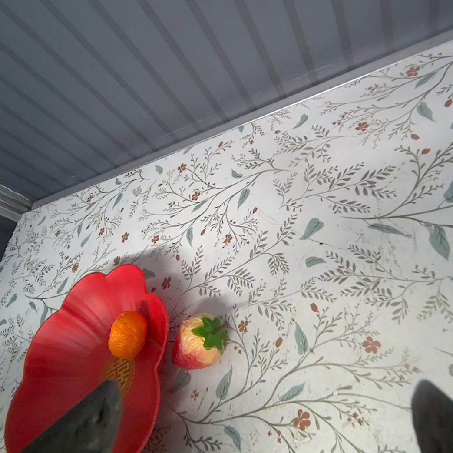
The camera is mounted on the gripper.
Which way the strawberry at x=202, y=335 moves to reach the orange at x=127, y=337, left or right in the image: left.
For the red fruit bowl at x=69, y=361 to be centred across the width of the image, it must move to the right.
